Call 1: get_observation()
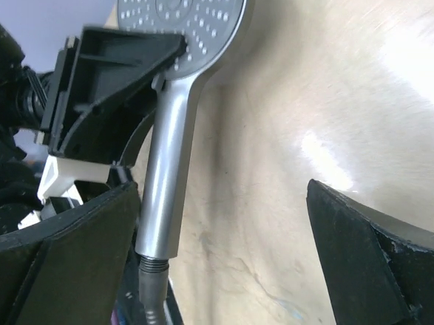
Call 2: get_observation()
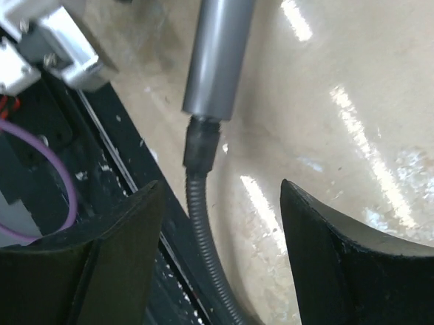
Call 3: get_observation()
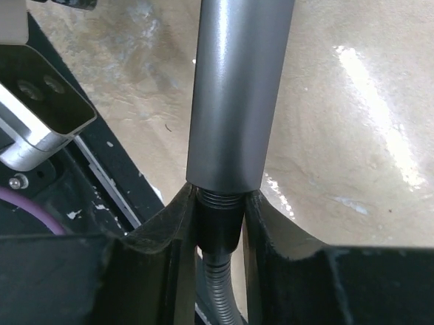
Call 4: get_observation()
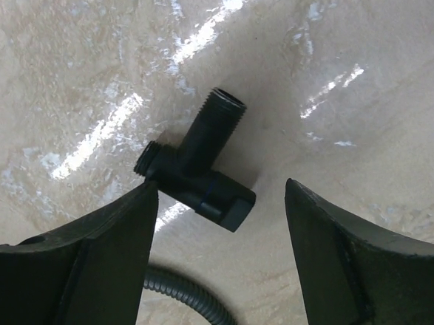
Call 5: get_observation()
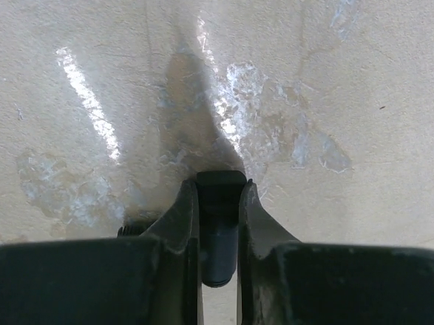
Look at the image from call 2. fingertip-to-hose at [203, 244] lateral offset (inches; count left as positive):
+0.5
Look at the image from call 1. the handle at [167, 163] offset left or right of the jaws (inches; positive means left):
+1.5
